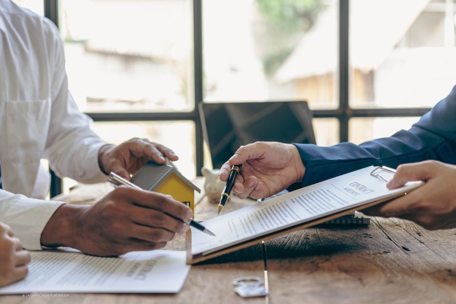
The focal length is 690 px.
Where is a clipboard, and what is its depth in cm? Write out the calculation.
Location: (296, 226)
Opposite edges: (186, 261), (423, 183)
Apparent size = √((423 - 186)² + (261 - 183)²) = 250 px
Real size ≈ 27.7 cm
Depth = focal length × real size / apparent size = 690 × 27.7 / 250 = 76.5 cm
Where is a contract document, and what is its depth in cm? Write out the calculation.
Location: (295, 210)
Opposite edges: (193, 242), (421, 181)
Apparent size = √((421 - 193)² + (242 - 181)²) = 236 px
Real size ≈ 27.8 cm
Depth = focal length × real size / apparent size = 690 × 27.8 / 236 = 81.3 cm
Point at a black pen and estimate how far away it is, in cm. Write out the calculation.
Location: (125, 182)
Opposite edges: (109, 175), (214, 235)
Apparent size = √((214 - 109)² + (235 - 175)²) = 121 px
Real size ≈ 14.5 cm
Depth = focal length × real size / apparent size = 690 × 14.5 / 121 = 82.7 cm
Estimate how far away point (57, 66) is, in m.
1.338
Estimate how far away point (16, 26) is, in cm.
127.1
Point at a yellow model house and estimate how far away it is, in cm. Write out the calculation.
Location: (166, 182)
Opposite edges: (137, 171), (199, 192)
Apparent size = √((199 - 137)² + (192 - 171)²) = 65 px
Real size ≈ 9.2 cm
Depth = focal length × real size / apparent size = 690 × 9.2 / 65 = 97.7 cm
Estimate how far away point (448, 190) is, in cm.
76.0
